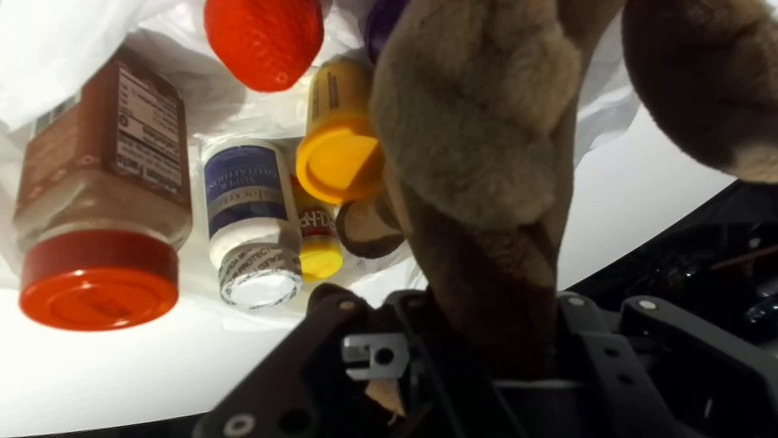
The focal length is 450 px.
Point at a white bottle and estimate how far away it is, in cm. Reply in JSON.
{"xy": [248, 201], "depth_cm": 21.8}
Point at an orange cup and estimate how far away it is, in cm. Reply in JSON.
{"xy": [340, 159], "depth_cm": 19.9}
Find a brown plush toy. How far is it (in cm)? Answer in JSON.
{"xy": [481, 134], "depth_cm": 10.3}
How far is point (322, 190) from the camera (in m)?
0.212
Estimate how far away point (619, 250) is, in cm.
62.8
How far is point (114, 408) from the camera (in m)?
0.552
